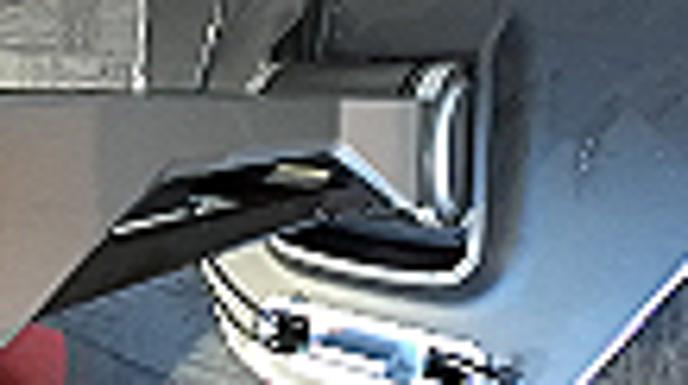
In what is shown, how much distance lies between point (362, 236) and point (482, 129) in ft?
0.573

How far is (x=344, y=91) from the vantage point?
40.7 cm

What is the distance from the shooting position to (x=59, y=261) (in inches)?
7.34

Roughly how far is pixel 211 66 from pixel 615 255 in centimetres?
43.2

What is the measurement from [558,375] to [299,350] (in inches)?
9.19

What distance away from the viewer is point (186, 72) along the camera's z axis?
0.608 metres

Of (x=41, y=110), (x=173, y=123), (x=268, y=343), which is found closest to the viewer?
(x=41, y=110)

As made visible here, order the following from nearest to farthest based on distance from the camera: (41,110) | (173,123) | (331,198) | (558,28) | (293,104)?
(41,110) < (173,123) < (293,104) < (331,198) < (558,28)

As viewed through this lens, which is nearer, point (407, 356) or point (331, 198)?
point (331, 198)

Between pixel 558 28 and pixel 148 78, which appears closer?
pixel 558 28

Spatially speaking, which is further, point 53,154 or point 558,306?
point 558,306

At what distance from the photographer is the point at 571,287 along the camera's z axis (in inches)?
15.91

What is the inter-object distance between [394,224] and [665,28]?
272 millimetres

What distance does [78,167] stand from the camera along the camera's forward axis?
0.188 m

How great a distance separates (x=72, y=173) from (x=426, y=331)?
0.345 metres

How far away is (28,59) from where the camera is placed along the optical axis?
1224 mm

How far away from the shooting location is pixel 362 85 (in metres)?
0.403

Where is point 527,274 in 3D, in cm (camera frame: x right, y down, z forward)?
(14.2, 6.3, 42.0)

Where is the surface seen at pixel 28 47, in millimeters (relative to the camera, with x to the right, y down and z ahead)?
(-680, -316, 1217)

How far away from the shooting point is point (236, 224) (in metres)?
0.284

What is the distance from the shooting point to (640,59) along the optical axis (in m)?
0.380

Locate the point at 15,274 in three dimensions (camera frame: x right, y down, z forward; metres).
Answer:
(-0.098, 0.024, 0.174)

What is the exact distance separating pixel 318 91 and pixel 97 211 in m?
0.245
